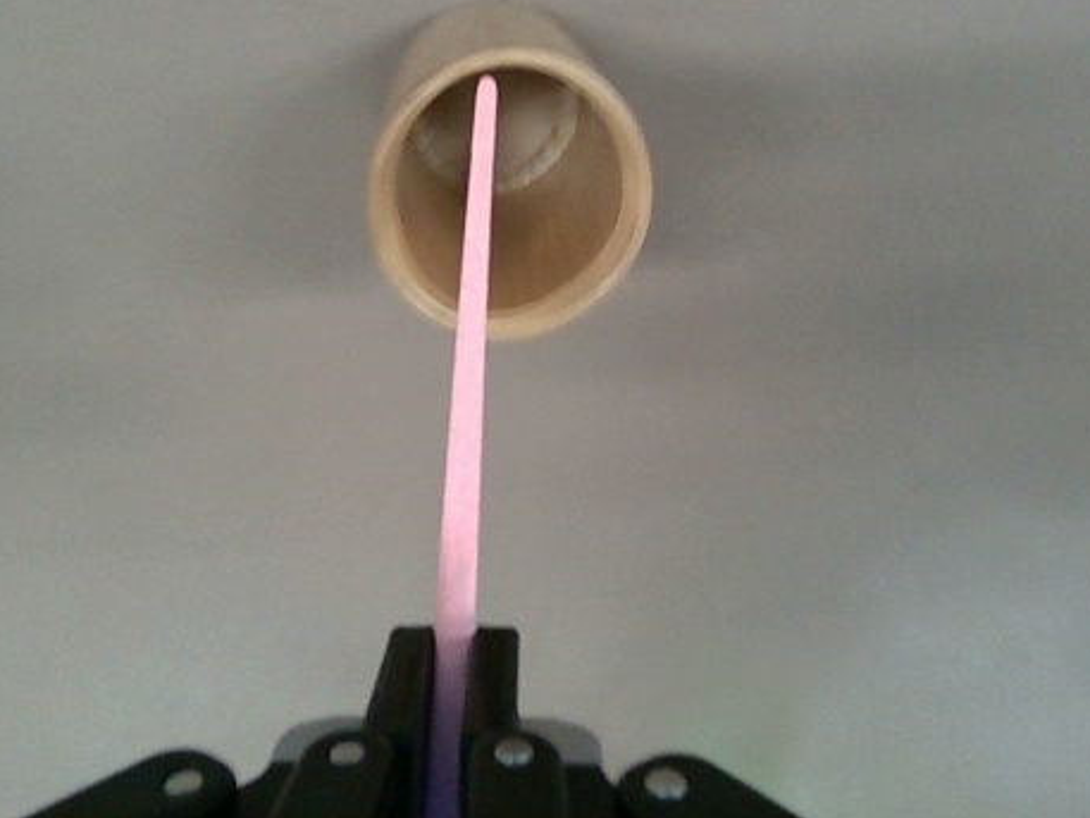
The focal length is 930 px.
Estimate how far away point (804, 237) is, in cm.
40.4
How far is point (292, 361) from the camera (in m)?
0.416
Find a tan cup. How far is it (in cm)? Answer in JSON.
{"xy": [573, 165], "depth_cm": 34.9}
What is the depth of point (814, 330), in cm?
42.5
